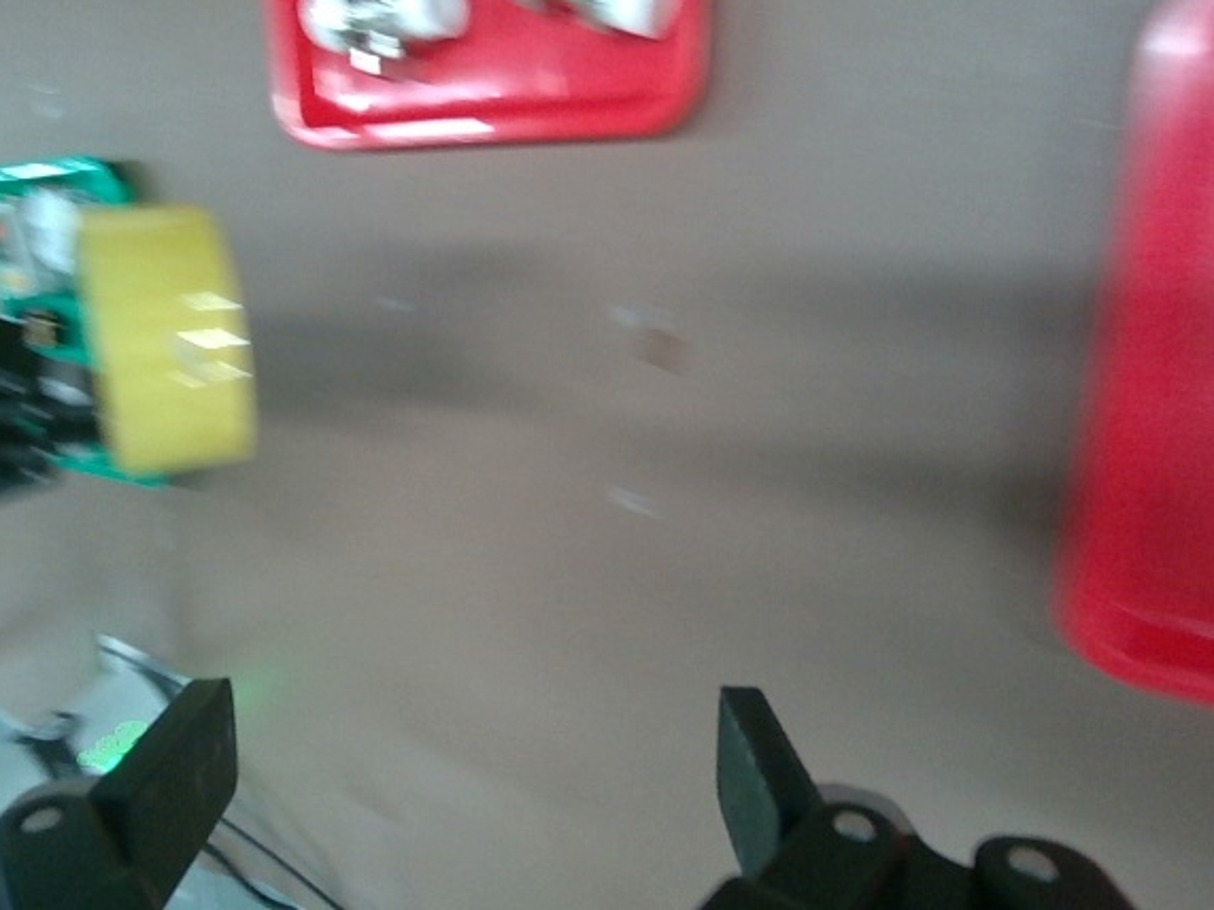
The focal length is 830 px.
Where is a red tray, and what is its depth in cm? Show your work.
Location: (1136, 611)
Opposite edges: (1137, 49), (1137, 683)
Apparent size = 683 − 49 = 634 px
Physical size ≈ 30.2 cm
Depth = focal length × physical size / apparent size = 830 × 30.2 / 634 = 39.5 cm
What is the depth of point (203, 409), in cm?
38.2
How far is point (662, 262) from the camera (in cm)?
51.6
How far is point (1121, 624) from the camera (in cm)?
41.8
